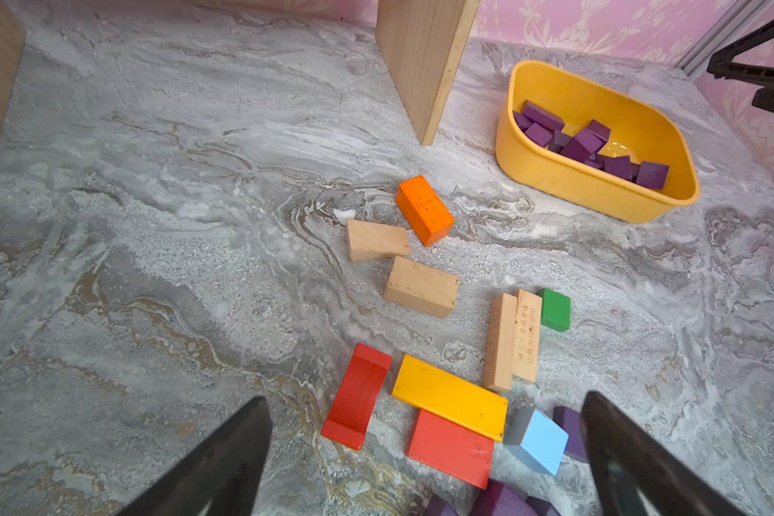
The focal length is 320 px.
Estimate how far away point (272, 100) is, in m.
0.363
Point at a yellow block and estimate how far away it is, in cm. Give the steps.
Position in the image: (429, 389)
Opposite edges: (398, 375), (505, 421)
Size in the image = √((505 - 398)² + (421 - 375)²) = 116 px
Physical size ≈ 8.9 cm
Distance = focal length · physical size / size in the image = 320 · 8.9 / 116 = 24.6 cm
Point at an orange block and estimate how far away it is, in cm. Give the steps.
Position in the image: (419, 203)
Opposite edges: (406, 181), (442, 238)
Size in the image = √((442 - 406)² + (238 - 181)²) = 67 px
Physical size ≈ 6.4 cm
Distance = focal length · physical size / size in the image = 320 · 6.4 / 67 = 30.6 cm
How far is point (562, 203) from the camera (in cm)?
39.8
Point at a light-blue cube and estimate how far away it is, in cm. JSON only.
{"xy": [535, 440], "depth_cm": 23.0}
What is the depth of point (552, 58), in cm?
56.8
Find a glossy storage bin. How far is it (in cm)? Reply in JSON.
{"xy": [648, 138], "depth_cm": 45.0}
